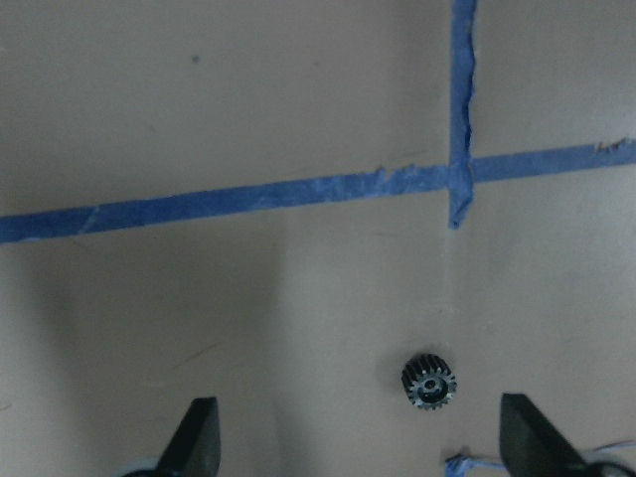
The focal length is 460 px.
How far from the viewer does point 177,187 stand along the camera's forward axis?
0.164 m

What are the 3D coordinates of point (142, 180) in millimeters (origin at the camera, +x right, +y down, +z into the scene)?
(-63, -21, 162)

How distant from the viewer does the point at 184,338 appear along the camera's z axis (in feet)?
0.602

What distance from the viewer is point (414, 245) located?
18.3 centimetres

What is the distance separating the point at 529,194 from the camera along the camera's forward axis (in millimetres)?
181

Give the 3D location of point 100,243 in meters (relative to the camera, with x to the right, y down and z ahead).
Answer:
(-0.080, 0.001, 0.168)

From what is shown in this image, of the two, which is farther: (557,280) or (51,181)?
(557,280)

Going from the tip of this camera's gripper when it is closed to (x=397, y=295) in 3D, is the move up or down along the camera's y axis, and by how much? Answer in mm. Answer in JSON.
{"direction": "up", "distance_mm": 35}

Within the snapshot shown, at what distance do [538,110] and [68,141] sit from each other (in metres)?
0.168

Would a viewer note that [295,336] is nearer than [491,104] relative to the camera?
No

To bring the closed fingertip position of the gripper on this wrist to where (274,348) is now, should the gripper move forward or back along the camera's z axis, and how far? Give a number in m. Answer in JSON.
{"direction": "forward", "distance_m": 0.030}

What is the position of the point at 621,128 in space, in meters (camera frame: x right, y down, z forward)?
(0.116, -0.043, 0.177)

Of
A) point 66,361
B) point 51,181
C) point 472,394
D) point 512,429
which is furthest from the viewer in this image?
point 472,394

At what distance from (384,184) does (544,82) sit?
69mm

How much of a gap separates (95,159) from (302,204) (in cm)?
7.3

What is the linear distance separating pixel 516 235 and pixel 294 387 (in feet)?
0.366

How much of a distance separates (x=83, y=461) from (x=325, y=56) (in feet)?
0.630

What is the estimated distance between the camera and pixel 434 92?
0.540ft

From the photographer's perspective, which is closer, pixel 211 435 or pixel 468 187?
pixel 211 435

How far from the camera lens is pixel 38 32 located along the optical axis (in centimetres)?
14.4

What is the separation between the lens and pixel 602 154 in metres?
0.180

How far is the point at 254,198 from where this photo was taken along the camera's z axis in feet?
0.554

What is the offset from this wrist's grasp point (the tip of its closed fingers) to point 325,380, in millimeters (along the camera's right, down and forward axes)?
(-10, 2, 37)

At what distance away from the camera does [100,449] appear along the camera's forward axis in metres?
0.196

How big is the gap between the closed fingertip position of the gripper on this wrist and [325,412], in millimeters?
48

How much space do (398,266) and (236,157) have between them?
0.250ft

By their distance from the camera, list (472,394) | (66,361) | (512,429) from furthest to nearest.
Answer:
(472,394) → (66,361) → (512,429)
